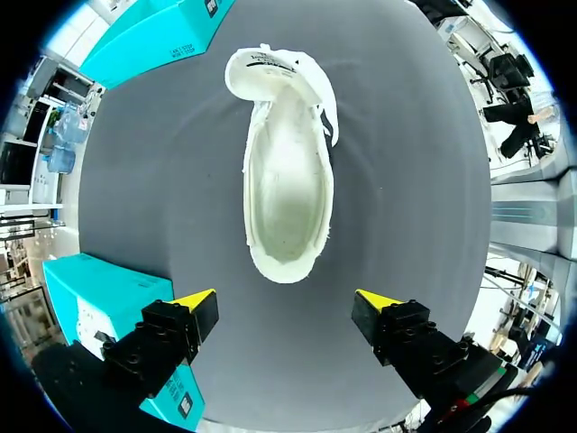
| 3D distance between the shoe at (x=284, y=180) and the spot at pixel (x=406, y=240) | 20.2 cm |
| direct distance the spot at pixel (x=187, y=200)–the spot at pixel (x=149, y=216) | 7.8 cm |
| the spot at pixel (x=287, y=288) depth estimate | 25.0 cm |
